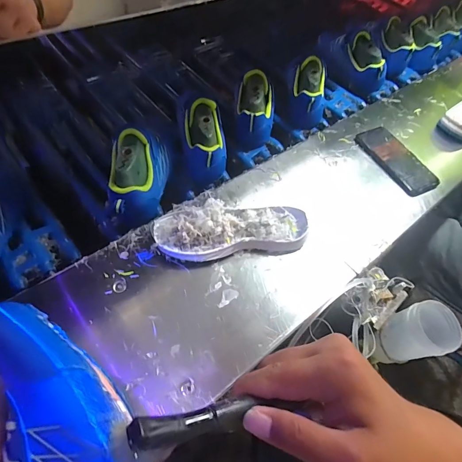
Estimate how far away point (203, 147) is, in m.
0.52
